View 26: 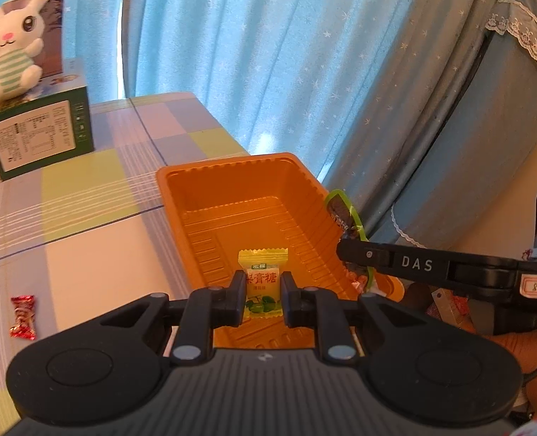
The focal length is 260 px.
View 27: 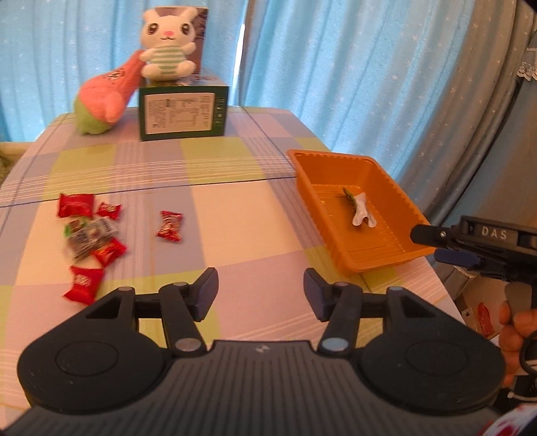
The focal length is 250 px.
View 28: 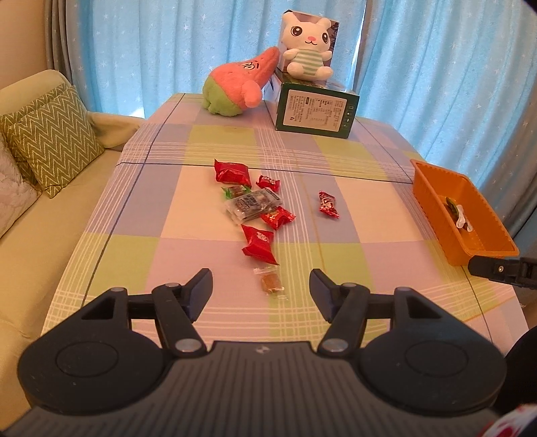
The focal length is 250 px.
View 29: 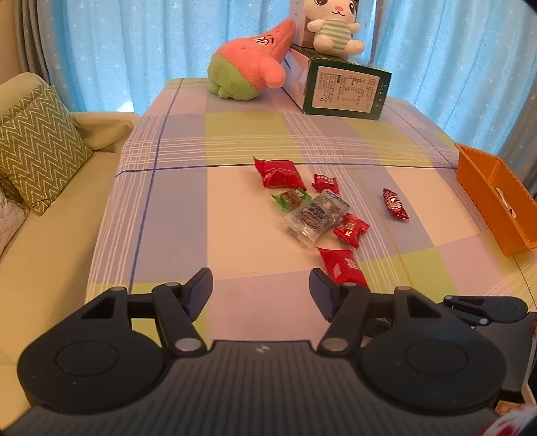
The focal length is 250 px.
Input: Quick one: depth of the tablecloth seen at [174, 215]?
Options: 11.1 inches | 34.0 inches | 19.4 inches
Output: 11.1 inches
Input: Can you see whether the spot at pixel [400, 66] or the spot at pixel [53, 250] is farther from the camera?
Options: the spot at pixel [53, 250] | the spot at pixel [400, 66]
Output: the spot at pixel [400, 66]
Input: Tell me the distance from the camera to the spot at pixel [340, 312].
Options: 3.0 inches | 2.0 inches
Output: 3.0 inches
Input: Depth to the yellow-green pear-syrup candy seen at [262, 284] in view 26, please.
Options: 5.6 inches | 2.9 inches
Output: 5.6 inches
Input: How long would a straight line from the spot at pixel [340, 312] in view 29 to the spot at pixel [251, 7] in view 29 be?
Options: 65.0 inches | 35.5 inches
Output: 35.5 inches
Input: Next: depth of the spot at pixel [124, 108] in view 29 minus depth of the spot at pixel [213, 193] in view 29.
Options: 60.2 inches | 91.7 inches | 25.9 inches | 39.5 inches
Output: 25.9 inches
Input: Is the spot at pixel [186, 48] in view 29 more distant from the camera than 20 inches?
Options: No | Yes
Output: Yes
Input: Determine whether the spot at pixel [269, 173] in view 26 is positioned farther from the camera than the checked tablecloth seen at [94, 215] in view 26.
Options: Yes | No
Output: Yes
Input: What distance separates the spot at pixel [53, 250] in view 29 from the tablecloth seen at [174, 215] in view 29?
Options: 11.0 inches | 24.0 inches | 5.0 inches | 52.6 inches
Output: 24.0 inches
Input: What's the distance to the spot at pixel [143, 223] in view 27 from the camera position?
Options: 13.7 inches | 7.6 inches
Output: 13.7 inches
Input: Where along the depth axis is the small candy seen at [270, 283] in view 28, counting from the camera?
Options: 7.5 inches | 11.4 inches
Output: 11.4 inches
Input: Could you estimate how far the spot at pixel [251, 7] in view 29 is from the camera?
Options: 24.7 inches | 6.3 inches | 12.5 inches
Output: 24.7 inches
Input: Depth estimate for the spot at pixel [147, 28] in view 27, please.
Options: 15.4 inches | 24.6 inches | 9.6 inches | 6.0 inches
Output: 15.4 inches
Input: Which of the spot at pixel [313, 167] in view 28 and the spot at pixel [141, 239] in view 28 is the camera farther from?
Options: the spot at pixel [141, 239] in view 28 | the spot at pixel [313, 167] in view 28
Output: the spot at pixel [313, 167] in view 28
